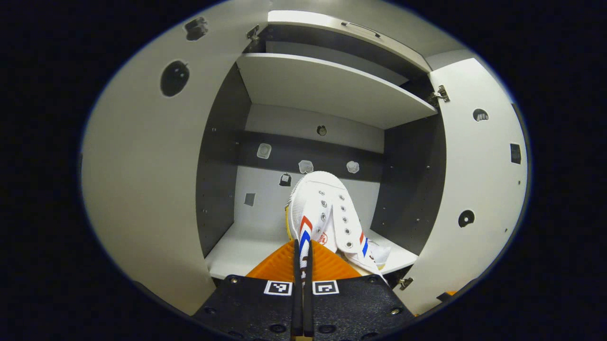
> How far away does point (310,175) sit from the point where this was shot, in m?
0.192 m
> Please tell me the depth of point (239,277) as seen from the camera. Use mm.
62 mm
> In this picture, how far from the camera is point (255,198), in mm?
429 mm
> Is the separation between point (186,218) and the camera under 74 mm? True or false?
False
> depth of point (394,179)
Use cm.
42.1 cm
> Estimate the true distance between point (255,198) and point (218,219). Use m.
0.150 m
